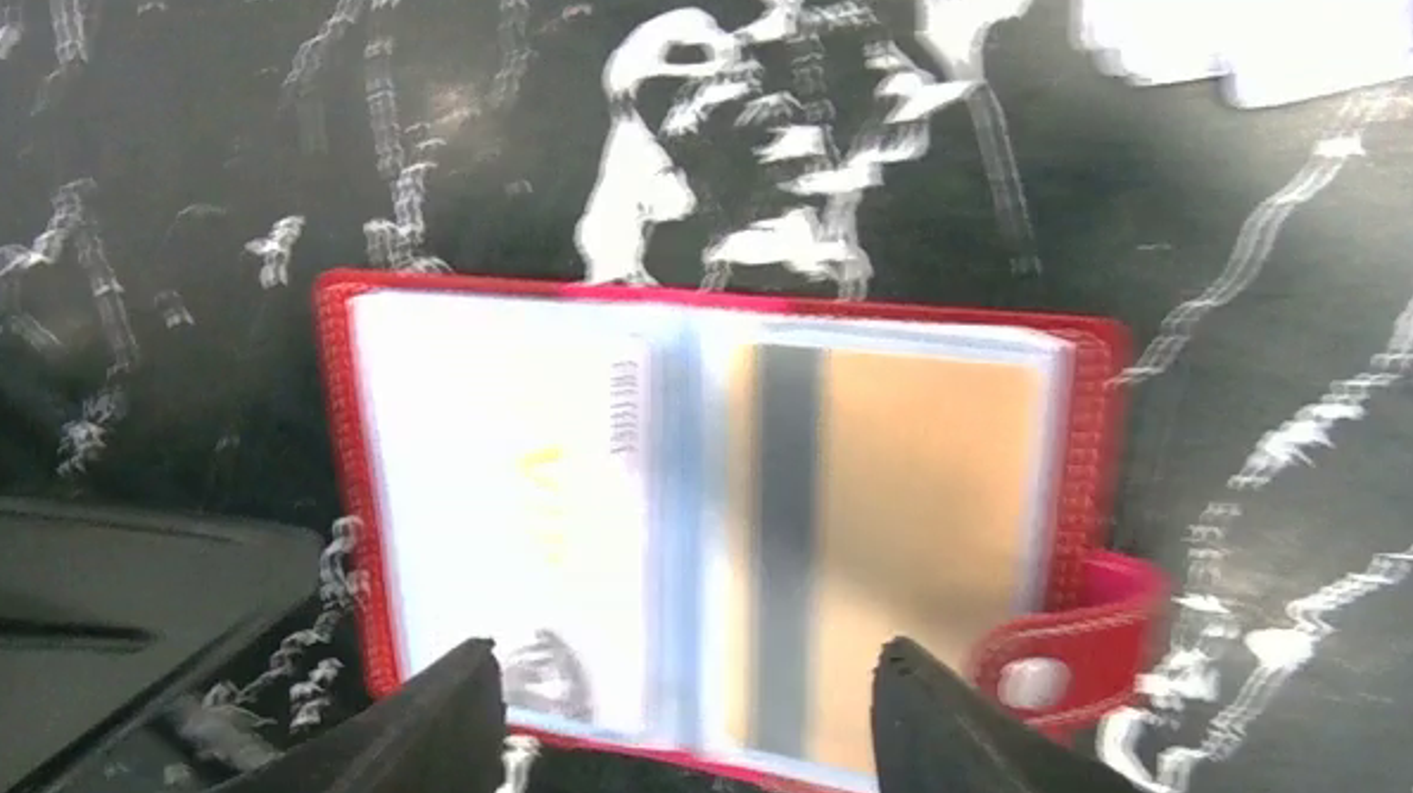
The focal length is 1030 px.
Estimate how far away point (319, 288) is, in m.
0.22
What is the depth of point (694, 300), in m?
0.19
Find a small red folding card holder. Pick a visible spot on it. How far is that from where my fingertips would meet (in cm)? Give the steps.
Where the fingertips would meet: at (684, 658), depth ≈ 14.9 cm
Small red folding card holder: at (720, 466), depth ≈ 19.9 cm
Forward = object depth − fingertip depth = 19.9 − 14.9 = 5.0 cm
Right of the fingertips ≈ 0.6 cm
Down from the fingertips ≈ -3.0 cm
Distance = √(forward² + right² + down²) = √(5.0² + 0.6² + (-3.0)²) = 5.9 cm
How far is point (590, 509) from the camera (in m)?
0.21
